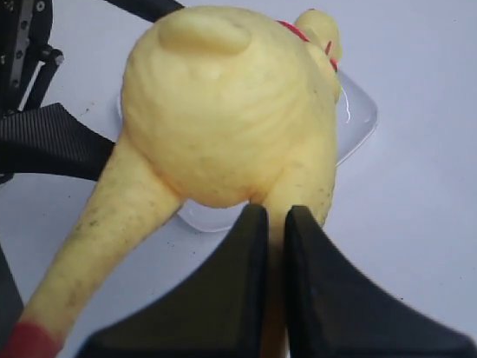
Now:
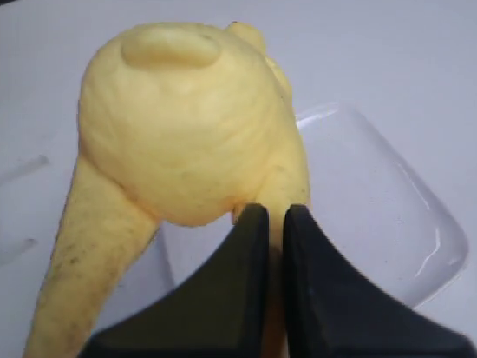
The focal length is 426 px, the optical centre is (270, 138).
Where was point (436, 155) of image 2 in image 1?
[355, 54]
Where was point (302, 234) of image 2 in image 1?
on the gripper
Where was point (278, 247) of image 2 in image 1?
on the gripper
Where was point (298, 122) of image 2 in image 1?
hidden
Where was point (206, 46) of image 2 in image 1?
moved
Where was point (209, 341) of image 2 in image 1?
on the gripper
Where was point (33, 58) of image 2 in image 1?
out of view
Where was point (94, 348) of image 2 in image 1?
on the gripper
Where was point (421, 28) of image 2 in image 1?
out of view
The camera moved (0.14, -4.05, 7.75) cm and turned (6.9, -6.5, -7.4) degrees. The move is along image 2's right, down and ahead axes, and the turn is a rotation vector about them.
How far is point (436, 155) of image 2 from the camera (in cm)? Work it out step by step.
In image 1: (355, 54)
Lens distortion: small
Without the rotation = (355, 54) rotated by (-6.9, 6.5, 7.4) degrees = (412, 119)
Parallax in y = 119 - 155 = -36 px
Pixels from centre = 119 - 138 = -19 px
Depth = (focal length * move down - pixels from centre * move ahead) / parallax = (426 * (-4.05) - (-19) * 7.75) / (-36) = (-1725.3 - (-147.25)) / (-36) = -1578.05 / (-36) = 43.8 cm
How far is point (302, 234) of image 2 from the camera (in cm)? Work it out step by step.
In image 1: it moves with the camera, so can't triangulate
Depth by eye: about 9.6 cm
